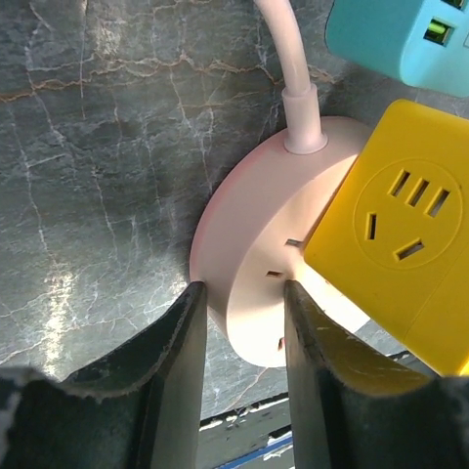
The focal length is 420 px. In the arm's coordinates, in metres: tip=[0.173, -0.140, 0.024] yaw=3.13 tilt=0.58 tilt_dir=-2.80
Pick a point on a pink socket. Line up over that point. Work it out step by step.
Pink socket: pixel (249, 244)
Where the gripper would land: (244, 288)
Error right in the image ≈ 0.000 m
Error up in the image ≈ 0.024 m
Image right, in the arm's axes = (cos(yaw), sin(yaw)) = (cos(3.13), sin(3.13)) = (-1.000, 0.012)
Image up, in the arm's axes = (-sin(yaw), cos(yaw)) = (-0.012, -1.000)
Move = error right * image right + error up * image up = 0.000 * (-1.000, 0.012) + 0.024 * (-0.012, -1.000) = (0.000, -0.024) m
New position = tip + move = (0.173, -0.140) + (0.000, -0.024) = (0.173, -0.164) m
Distance to move = sqrt(0.000^2 + (-0.024)^2) = 0.024 m
Lined up before the move (within 0.02 m)? 0.024 >= 0.02, so no
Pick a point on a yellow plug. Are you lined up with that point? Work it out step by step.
Yellow plug: pixel (464, 234)
Where the gripper would land: (244, 288)
Error right in the image ≈ 0.032 m
Error up in the image ≈ 0.044 m
Image right, in the arm's axes = (cos(yaw), sin(yaw)) = (cos(3.13), sin(3.13)) = (-1.000, 0.012)
Image up, in the arm's axes = (-sin(yaw), cos(yaw)) = (-0.012, -1.000)
Move = error right * image right + error up * image up = 0.032 * (-1.000, 0.012) + 0.044 * (-0.012, -1.000) = (-0.033, -0.044) m
New position = tip + move = (0.173, -0.140) + (-0.033, -0.044) = (0.140, -0.184) m
Distance to move = sqrt((-0.033)^2 + (-0.044)^2) = 0.055 m
Lined up (within 0.02 m)? 0.055 >= 0.02, so no
